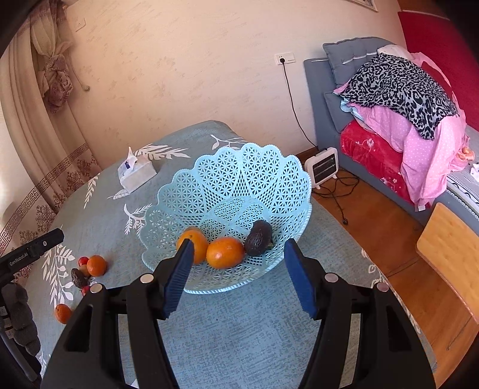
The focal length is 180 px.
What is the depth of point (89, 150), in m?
0.91
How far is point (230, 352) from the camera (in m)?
0.12
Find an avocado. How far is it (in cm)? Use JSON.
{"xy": [258, 241], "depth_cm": 17.4}
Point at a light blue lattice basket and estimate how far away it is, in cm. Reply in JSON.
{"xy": [232, 188], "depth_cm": 28.5}
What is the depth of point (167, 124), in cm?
108.6
